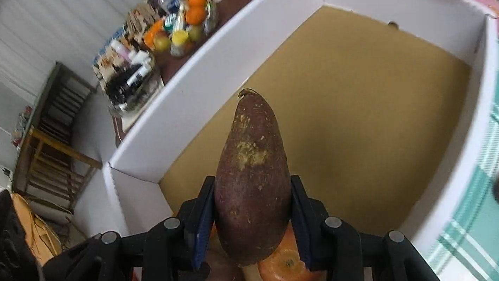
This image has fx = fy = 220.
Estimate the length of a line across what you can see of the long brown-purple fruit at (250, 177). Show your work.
Actual size ~ 3.5 cm
Edges: (215, 177), (290, 177)
Apparent size = 290 - 215 = 75 px
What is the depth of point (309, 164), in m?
0.239
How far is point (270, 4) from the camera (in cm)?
28.1
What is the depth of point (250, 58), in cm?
31.6
